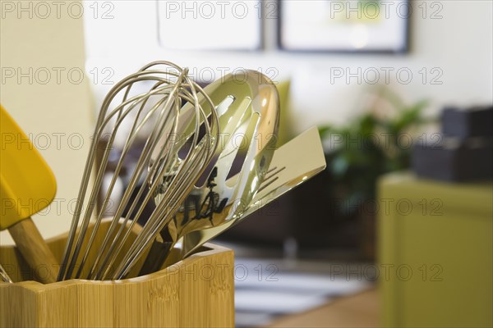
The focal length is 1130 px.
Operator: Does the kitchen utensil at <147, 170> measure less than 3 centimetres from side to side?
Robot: No
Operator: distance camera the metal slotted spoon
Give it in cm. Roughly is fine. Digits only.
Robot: 80
